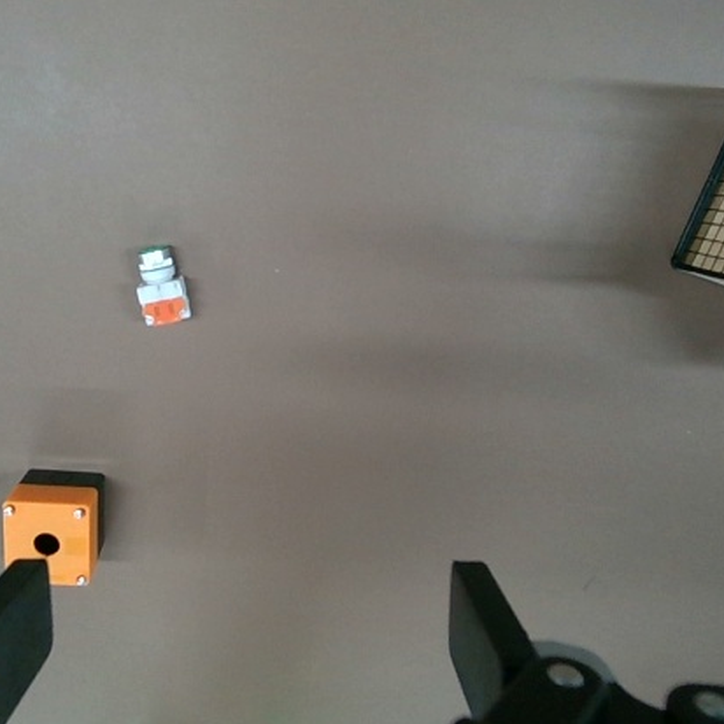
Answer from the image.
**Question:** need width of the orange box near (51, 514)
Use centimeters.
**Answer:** 7.9 centimeters

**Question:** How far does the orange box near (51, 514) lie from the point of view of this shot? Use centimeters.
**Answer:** The orange box near (51, 514) sits about 56.3 centimeters away.

